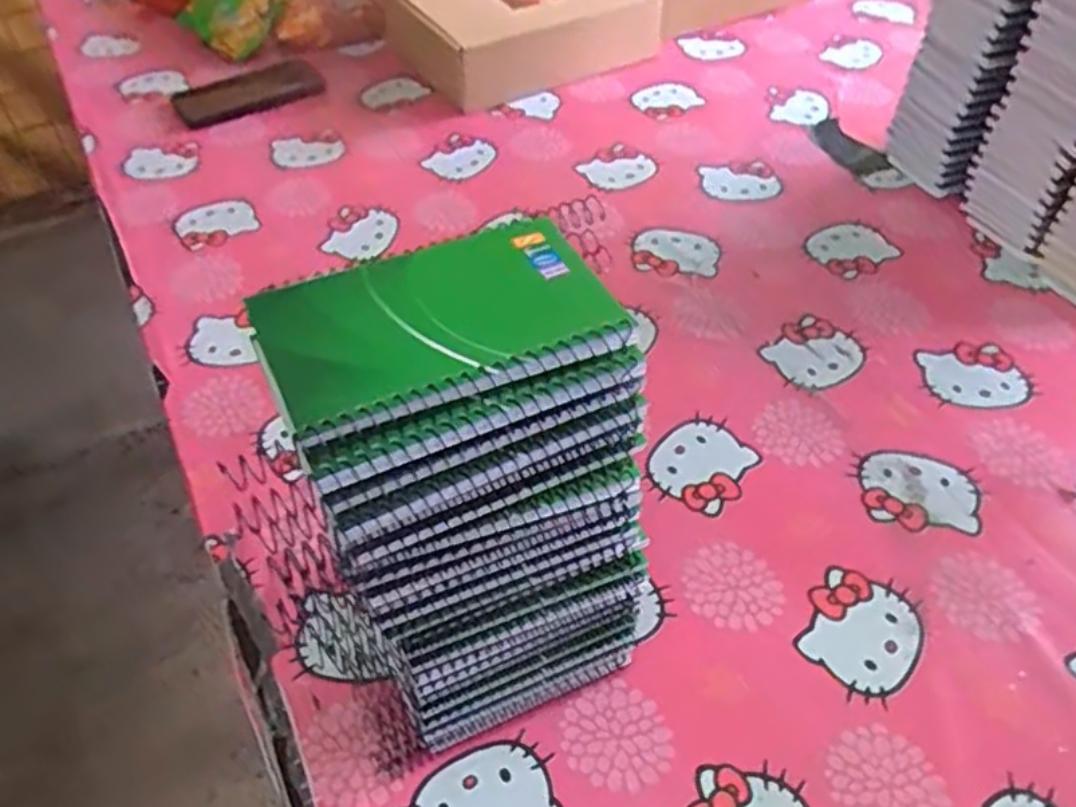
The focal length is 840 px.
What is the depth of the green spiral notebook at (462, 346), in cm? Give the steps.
Edge pixels: (269, 378), (602, 283)
Physical size ≈ 13.2 cm
Size in the image = √((602 − 269)² + (378 − 283)²) = 346 px
Depth = focal length × physical size / size in the image = 840 × 13.2 / 346 = 32.0 cm
